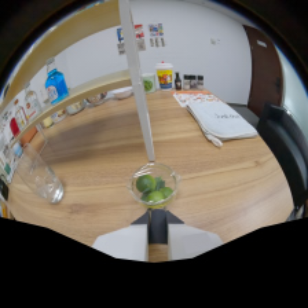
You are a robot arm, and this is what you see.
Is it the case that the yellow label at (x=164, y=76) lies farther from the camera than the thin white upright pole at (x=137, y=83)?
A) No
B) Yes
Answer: B
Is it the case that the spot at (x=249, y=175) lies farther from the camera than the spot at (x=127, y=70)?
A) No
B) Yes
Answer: A
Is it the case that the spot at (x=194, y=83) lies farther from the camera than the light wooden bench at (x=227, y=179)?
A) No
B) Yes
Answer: B
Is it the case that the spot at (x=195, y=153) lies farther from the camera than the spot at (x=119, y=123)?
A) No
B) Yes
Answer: A
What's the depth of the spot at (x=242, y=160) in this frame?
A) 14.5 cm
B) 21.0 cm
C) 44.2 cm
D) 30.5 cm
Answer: B
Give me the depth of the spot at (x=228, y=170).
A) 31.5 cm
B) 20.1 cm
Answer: B
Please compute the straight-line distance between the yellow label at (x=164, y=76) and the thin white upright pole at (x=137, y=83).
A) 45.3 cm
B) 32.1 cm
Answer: A
